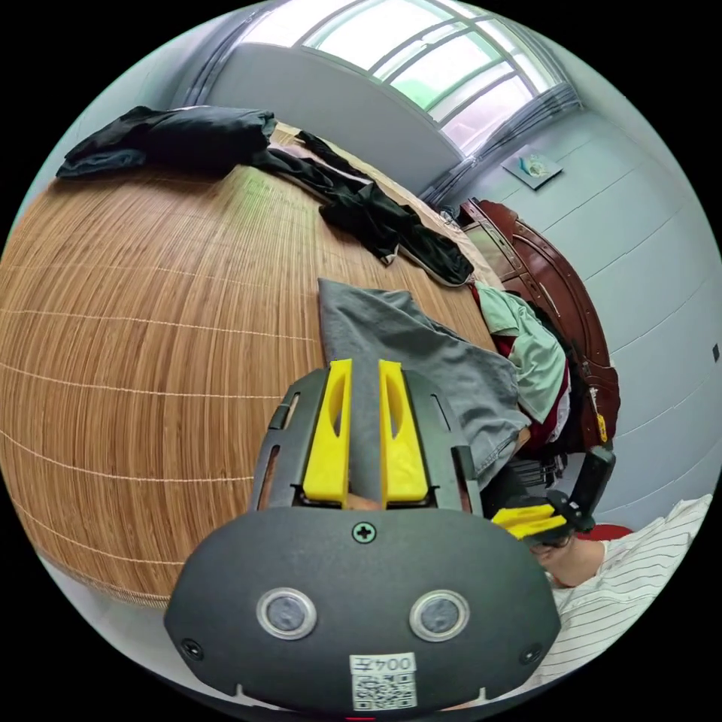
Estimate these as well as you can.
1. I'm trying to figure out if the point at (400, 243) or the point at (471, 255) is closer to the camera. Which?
The point at (400, 243)
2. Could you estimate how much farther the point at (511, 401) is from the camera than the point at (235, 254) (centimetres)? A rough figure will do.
30 cm
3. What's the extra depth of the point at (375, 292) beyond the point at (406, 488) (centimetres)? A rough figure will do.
31 cm
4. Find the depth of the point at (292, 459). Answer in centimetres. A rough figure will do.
7 cm
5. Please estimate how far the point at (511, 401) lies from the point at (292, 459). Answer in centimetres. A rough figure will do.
69 cm
